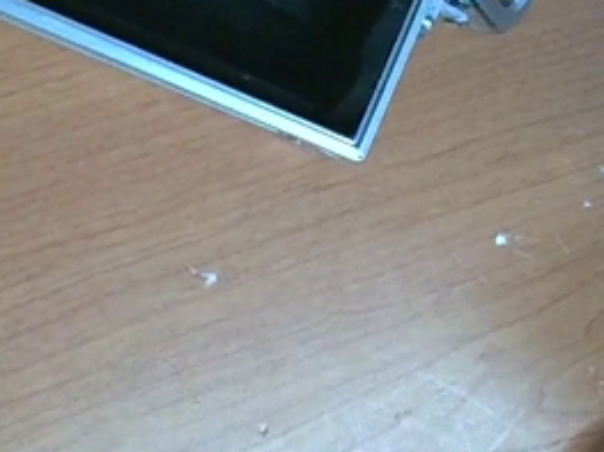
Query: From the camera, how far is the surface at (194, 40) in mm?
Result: 250 millimeters
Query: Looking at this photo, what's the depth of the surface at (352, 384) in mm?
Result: 286 millimeters
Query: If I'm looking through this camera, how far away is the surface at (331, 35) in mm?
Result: 251 millimeters
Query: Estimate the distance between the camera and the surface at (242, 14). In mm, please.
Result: 256 millimeters
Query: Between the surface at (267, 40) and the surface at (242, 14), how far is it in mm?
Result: 10 millimeters
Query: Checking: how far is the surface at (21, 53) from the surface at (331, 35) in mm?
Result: 87 millimeters
